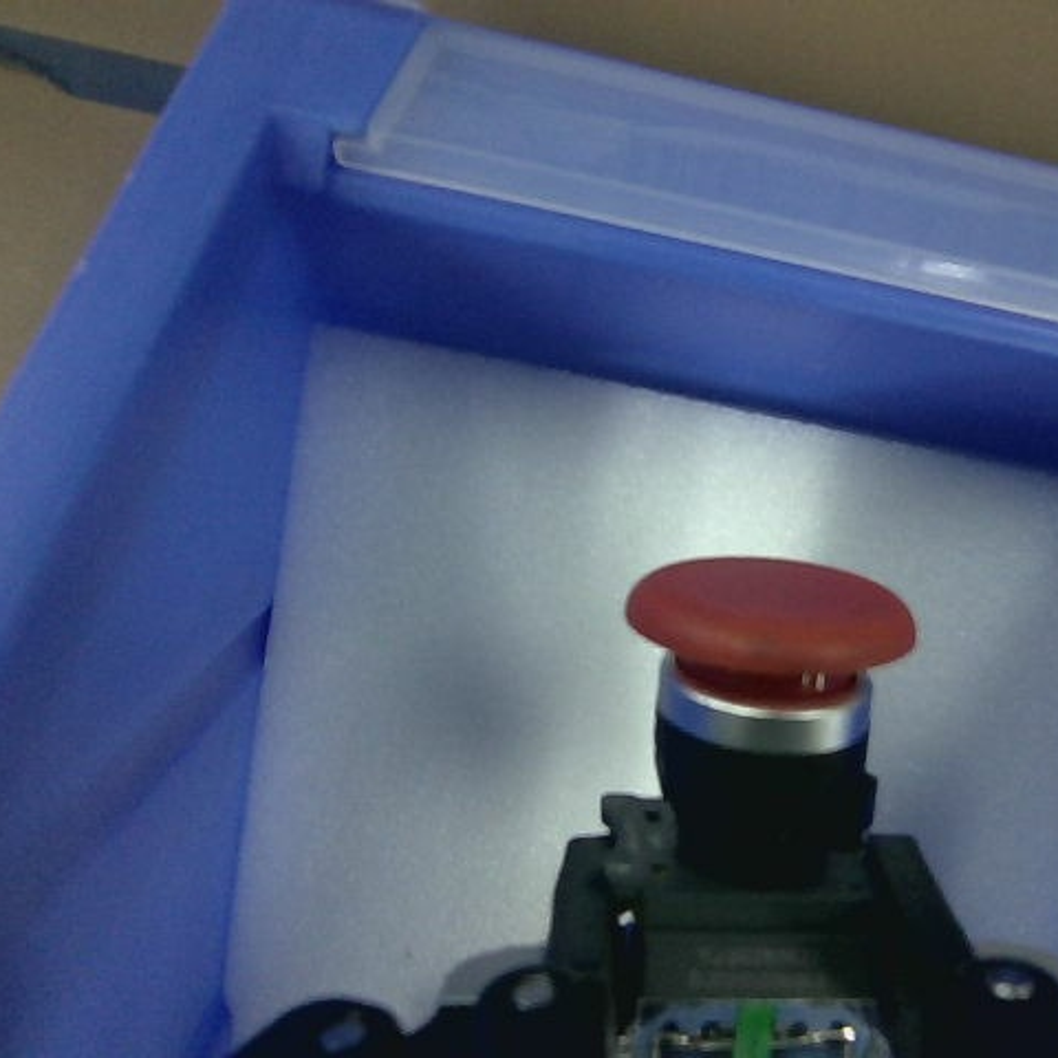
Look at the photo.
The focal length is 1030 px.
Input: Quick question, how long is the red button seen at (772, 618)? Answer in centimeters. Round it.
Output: Roughly 4 centimeters at its longest.
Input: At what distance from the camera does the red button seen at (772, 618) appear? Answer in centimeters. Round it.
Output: I'd estimate 13 centimeters.
